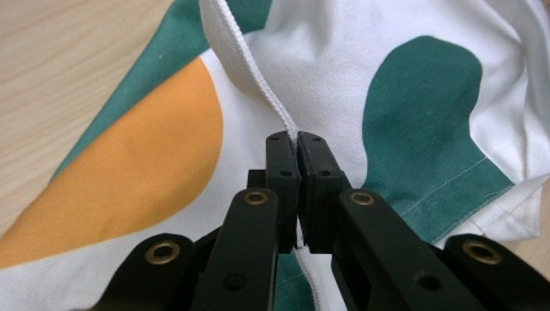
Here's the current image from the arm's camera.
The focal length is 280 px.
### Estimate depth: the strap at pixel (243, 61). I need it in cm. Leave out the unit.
12.7

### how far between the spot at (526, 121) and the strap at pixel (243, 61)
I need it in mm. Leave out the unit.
217

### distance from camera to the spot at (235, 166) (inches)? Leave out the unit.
7.4

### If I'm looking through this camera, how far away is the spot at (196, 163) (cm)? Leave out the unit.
18.3

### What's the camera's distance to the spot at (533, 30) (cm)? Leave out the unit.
19.8

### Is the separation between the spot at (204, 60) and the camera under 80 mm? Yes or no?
No

